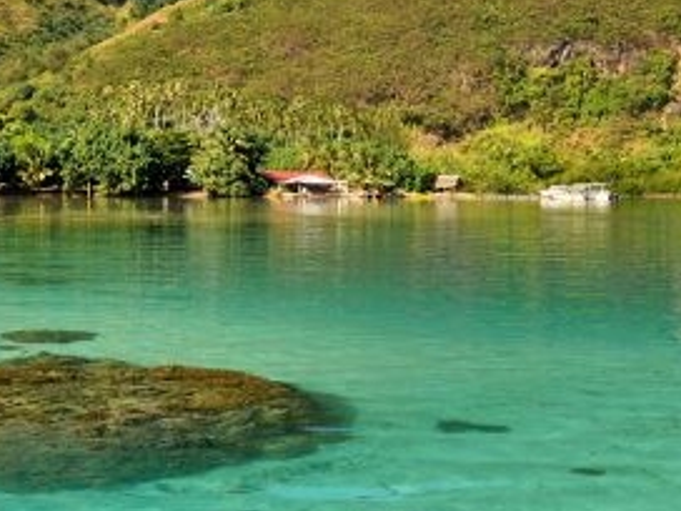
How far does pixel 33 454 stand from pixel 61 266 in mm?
38021

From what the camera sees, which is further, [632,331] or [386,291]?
[386,291]

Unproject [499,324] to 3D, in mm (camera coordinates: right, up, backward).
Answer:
(4739, -2029, -38574)

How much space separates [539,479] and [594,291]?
97.6ft

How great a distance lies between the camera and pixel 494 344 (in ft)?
112

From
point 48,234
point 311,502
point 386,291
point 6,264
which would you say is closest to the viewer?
point 311,502

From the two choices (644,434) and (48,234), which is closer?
(644,434)

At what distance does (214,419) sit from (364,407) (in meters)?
3.50

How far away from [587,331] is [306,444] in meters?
17.5

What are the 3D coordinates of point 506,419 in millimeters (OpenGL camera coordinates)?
(3081, -3022, -24088)

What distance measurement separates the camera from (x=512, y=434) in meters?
22.8

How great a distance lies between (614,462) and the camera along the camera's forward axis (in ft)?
68.5

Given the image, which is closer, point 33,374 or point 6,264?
point 33,374

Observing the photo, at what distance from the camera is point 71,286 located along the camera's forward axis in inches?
1910

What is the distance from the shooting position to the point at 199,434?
21678 millimetres

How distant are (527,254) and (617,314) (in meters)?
26.4

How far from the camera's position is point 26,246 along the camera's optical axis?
6882 centimetres

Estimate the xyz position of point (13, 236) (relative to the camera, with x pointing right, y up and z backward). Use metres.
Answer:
(-19.72, 1.15, -76.66)

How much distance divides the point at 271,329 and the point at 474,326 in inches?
236

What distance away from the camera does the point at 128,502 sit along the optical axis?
57.8 feet

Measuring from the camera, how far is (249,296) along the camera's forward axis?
46083 mm

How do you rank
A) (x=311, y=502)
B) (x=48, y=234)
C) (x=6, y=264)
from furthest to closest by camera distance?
(x=48, y=234), (x=6, y=264), (x=311, y=502)

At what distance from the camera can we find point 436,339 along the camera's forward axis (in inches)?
1387
